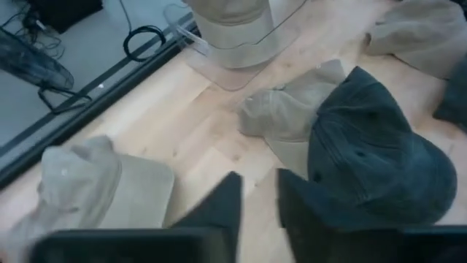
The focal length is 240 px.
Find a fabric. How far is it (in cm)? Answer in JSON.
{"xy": [381, 169], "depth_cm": 25.7}
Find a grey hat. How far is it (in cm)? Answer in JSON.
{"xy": [226, 12], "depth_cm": 40.2}
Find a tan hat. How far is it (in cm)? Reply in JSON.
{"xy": [419, 33], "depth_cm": 40.8}
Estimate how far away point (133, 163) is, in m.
0.360
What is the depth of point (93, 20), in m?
2.025
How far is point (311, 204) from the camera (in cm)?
7.0
